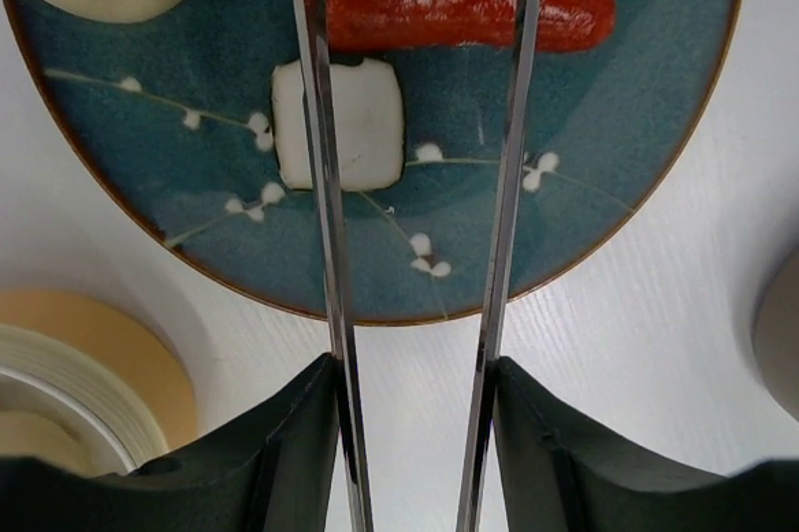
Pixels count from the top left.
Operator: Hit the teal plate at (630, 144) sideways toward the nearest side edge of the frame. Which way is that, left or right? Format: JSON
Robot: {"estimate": "right"}
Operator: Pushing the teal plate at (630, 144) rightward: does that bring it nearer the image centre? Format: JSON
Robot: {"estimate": "no"}
